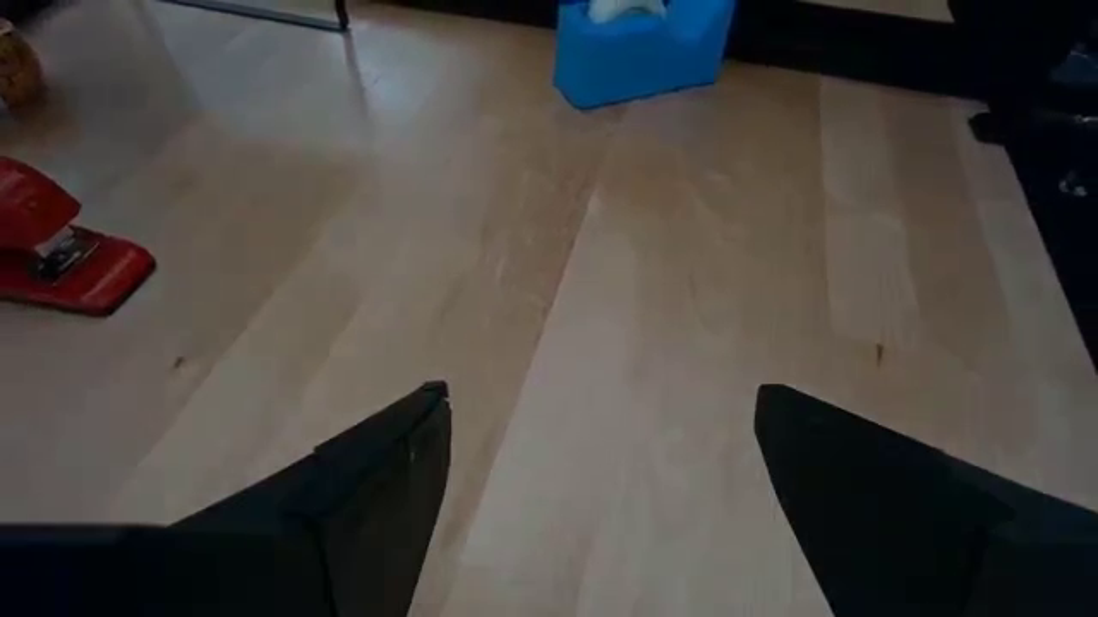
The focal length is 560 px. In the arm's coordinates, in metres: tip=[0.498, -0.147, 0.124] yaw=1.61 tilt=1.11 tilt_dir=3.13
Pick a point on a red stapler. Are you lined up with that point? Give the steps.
Red stapler: pixel (74, 271)
Where the gripper would land if lowered vertically: (554, 587)
Gap right in the picture ≈ -0.223 m
Gap up in the picture ≈ 0.126 m
Picture right, in the arm's axes = (cos(yaw), sin(yaw)) = (cos(1.61), sin(1.61)) = (-0.039, 0.999)
Picture up, in the arm's axes = (-sin(yaw), cos(yaw)) = (-0.999, -0.039)
Move = gap right × picture right + gap up × picture up = -0.223 × (-0.039, 0.999) + 0.126 × (-0.999, -0.039) = (-0.117, -0.228) m
Goal = tip + move = (0.498, -0.147) + (-0.117, -0.228) = (0.381, -0.375) m
Distance to move = √((-0.117)² + (-0.228)²) = 0.256 m
Lined up (within 0.02 m)? 0.256 ≥ 0.02, so no
